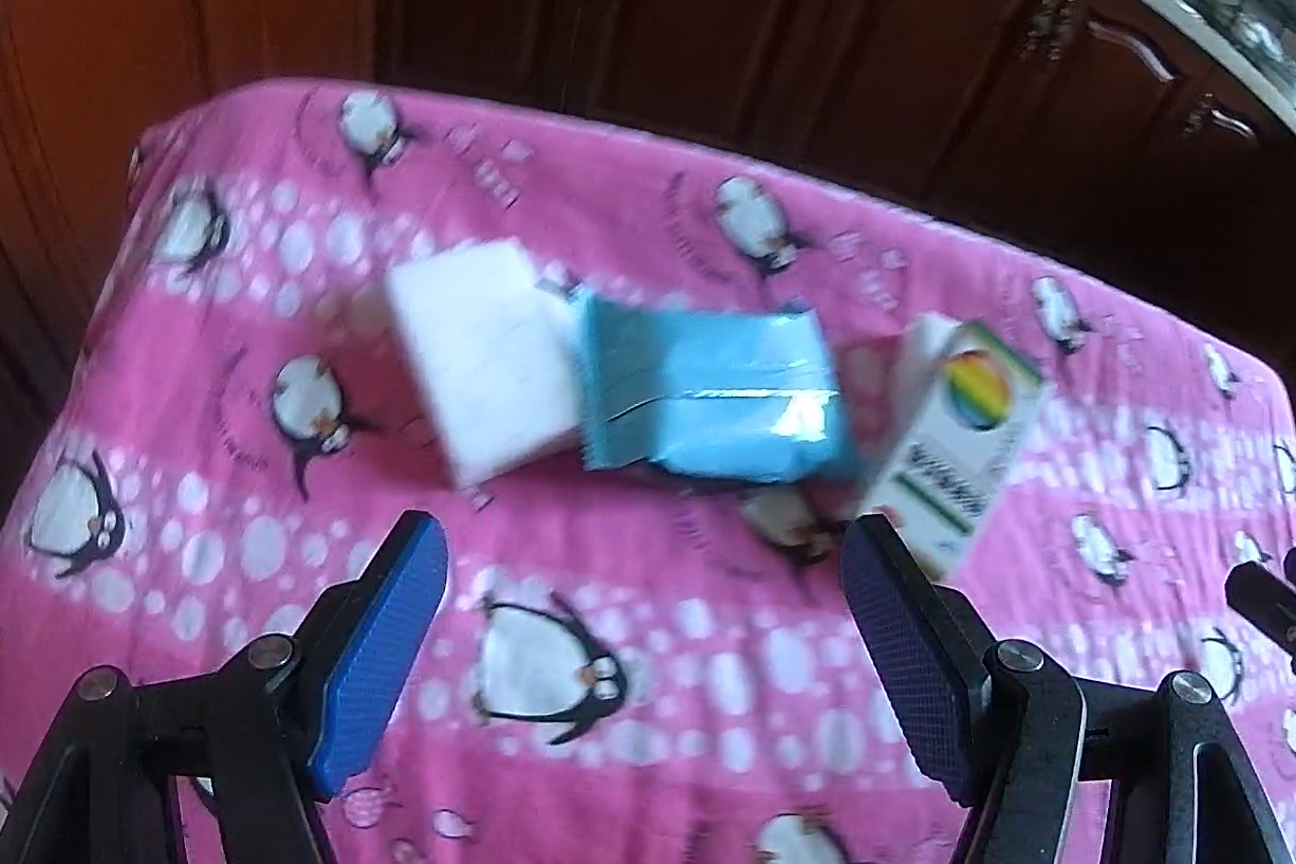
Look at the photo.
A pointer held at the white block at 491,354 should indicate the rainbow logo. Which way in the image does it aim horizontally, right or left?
Right

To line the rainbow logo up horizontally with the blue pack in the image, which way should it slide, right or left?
Left

